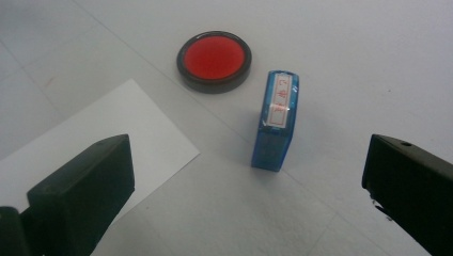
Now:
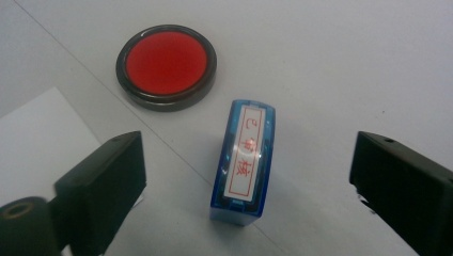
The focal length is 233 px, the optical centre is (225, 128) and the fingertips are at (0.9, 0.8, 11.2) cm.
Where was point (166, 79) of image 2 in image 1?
[214, 69]
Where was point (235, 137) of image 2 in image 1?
[272, 93]
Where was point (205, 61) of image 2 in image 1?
[243, 56]
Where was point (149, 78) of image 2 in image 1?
[201, 68]
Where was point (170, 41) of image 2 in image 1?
[216, 42]
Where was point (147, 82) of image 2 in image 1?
[200, 71]
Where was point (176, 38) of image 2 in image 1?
[221, 40]
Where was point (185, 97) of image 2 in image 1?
[229, 81]
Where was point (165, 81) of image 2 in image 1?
[213, 70]
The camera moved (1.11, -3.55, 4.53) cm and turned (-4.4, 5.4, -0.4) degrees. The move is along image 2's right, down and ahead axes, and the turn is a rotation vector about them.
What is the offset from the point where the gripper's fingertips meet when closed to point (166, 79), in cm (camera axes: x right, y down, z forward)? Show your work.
Same point in image 1: (214, 69)
Lens distortion: small
Corrected for the turn = (214, 69) rotated by (4.4, -5.4, 0.4) degrees = (192, 49)
Shift in y = 49 - 79 = -30 px
Pixels from centre = 49 - 128 = -79 px
Depth = (focal length * move down - pixels from centre * move ahead) / shift = (233 * (-3.55) - (-79) * 4.53) / (-30) = (-827.15 - (-357.87)) / (-30) = -469.28 / (-30) = 15.6 cm
Right of the camera = (x - centre x) * depth / focal length = (166 - 225) * 15.6 / 233 = -4.0 cm
Down from the camera = (y - centre y) * depth / focal length = (79 - 128) * 15.6 / 233 = -3.3 cm
Offset = (right, down, depth) - fingertips = (-4.0, -3.3, 15.6) - (0.9, 0.8, 11.2) = (-4.9, -4.1, 4.4) cm
Between the fingers? no
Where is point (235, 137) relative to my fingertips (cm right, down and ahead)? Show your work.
Same point in image 1: (272, 93)
Lens distortion: small
Corrected for the turn = (272, 93) rotated by (4.4, -5.4, 0.4) degrees = (250, 75)
Shift in y = 75 - 137 = -62 px
Pixels from centre = 75 - 128 = -53 px
Depth = (focal length * move down - pixels from centre * move ahead) / shift = (233 * (-3.55) - (-53) * 4.53) / (-62) = (-827.15 - (-240.09)) / (-62) = -587.06 / (-62) = 9.5 cm
Right of the camera = (x - centre x) * depth / focal length = (235 - 225) * 9.5 / 233 = 0.4 cm
Down from the camera = (y - centre y) * depth / focal length = (137 - 128) * 9.5 / 233 = 0.4 cm
Offset = (right, down, depth) - fingertips = (0.4, 0.4, 9.5) - (0.9, 0.8, 11.2) = (-0.5, -0.4, -1.7) cm
Between the fingers? yes
